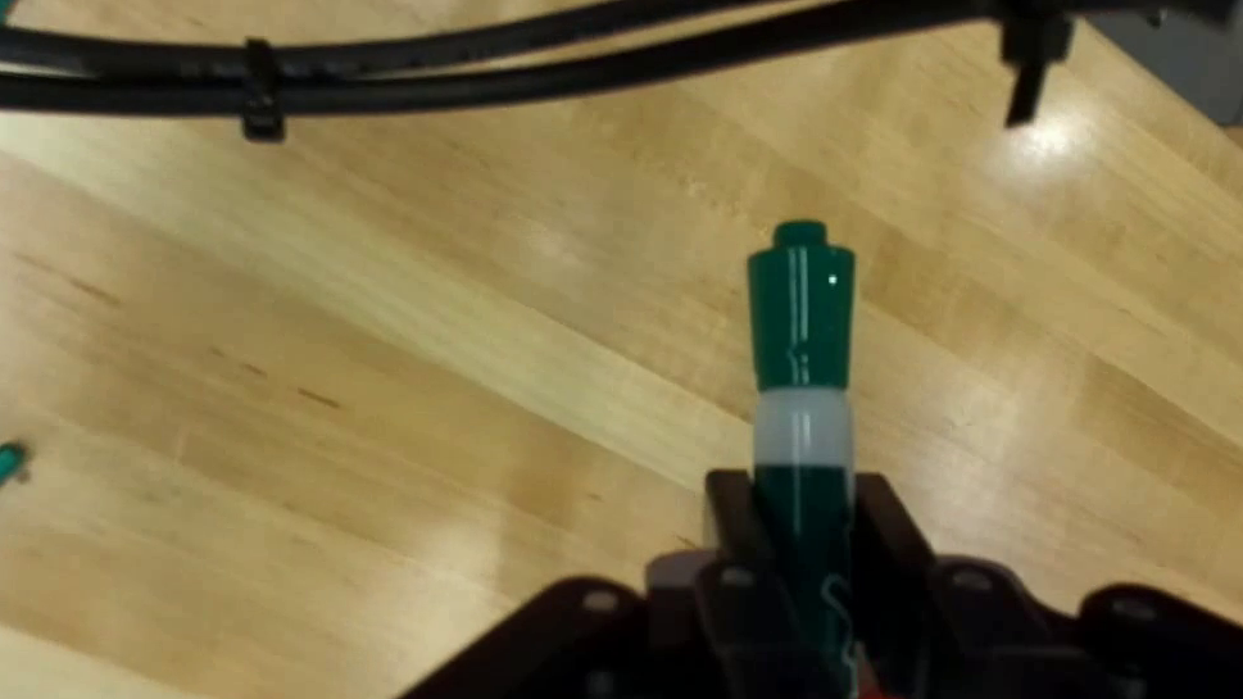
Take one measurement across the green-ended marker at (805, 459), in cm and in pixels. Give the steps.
Actual size ≈ 1.6 cm
Endpoints: (754, 460), (853, 459)
Apparent size = √((853 − 754)² + (460 − 459)²) = 99 px
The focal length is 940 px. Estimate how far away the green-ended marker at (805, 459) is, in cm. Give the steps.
Depth = focal length × actual size / apparent size = 940 × 1.6 / 99 = 15.2 cm
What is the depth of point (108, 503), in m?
0.241
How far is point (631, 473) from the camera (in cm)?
28.3
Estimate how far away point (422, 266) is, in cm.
26.0
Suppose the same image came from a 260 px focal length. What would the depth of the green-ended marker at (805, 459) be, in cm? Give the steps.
Depth = focal length × actual size / apparent size = 260 × 1.6 / 99 = 4.2 cm
